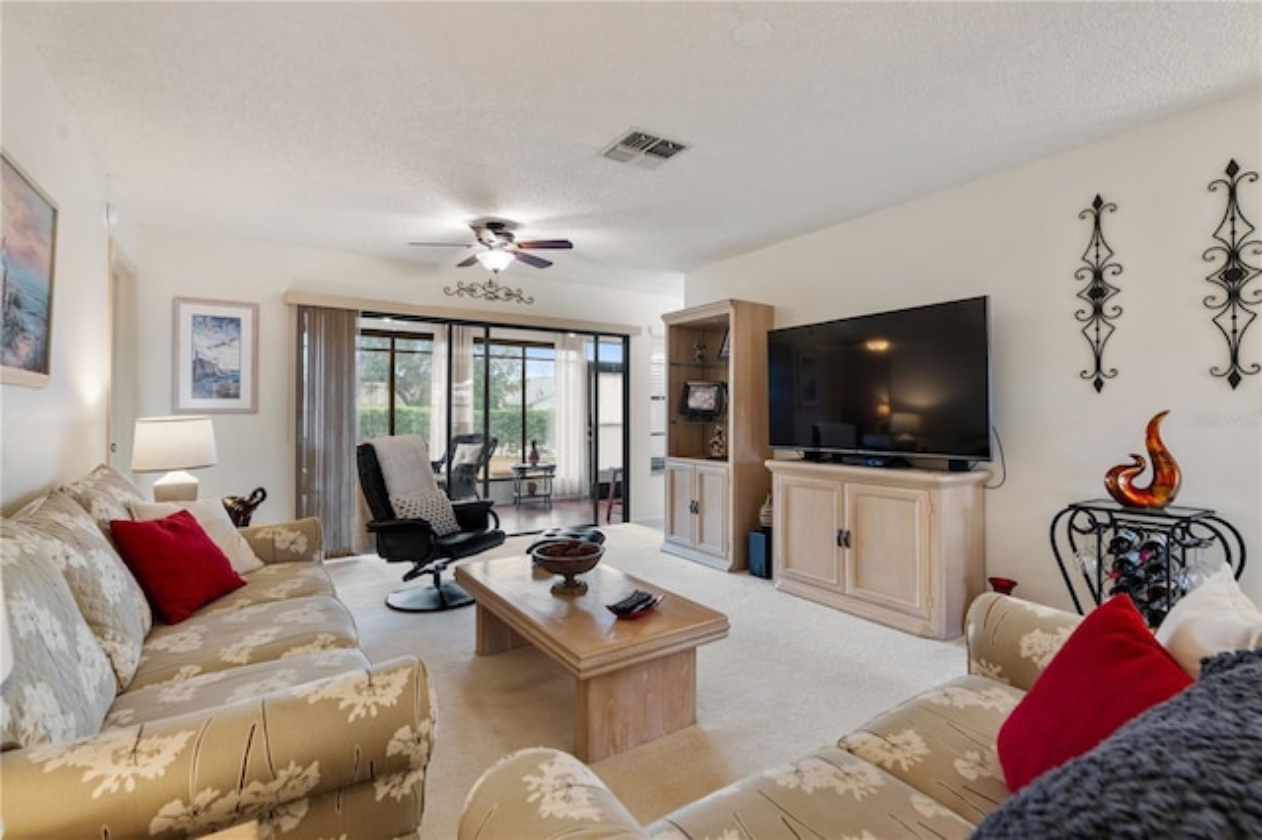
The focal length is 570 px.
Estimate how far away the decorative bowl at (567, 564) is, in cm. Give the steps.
Edges: (530, 554), (603, 554)
Actual span across the line of sight: about 31.3 cm
Apparent span = 603 - 530 = 73 px
Depth = focal length * actual span / apparent span = 570 * 31.3 / 73 = 244.4 cm
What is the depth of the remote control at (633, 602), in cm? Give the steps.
Edges: (613, 613), (650, 592)
Actual span across the line of sight: about 16.3 cm
Apparent span = sqrt((650 - 613)^2 + (613 - 592)^2) = 43 px
Depth = focal length * actual span / apparent span = 570 * 16.3 / 43 = 216.1 cm
